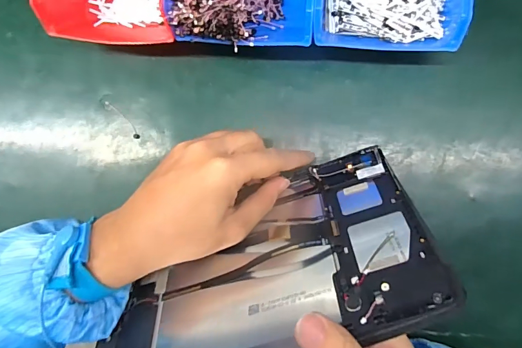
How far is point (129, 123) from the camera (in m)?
0.359
